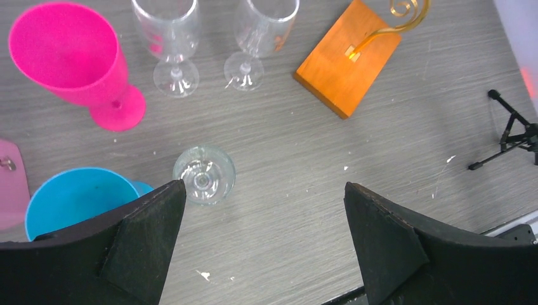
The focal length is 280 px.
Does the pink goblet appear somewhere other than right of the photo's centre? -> yes
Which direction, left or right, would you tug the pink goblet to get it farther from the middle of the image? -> left
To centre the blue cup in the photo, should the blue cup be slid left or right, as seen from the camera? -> right
